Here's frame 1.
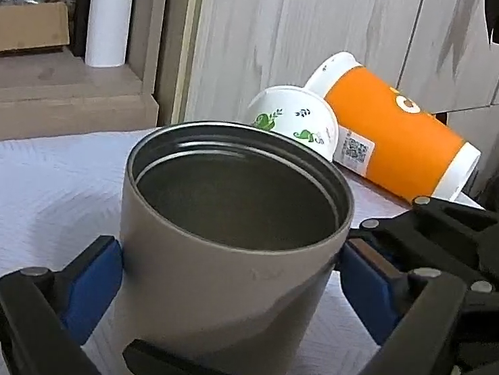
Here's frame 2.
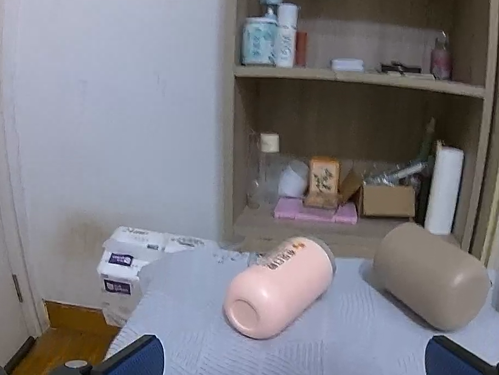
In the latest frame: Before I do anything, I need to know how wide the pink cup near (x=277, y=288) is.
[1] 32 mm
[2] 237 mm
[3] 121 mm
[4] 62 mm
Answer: [4] 62 mm
